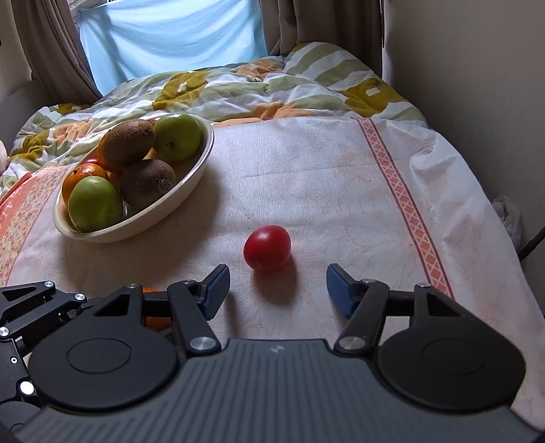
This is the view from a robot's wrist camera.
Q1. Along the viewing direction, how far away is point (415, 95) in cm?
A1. 91.4 cm

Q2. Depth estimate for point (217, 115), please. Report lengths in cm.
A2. 73.3 cm

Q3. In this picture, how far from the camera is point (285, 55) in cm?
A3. 110.2 cm

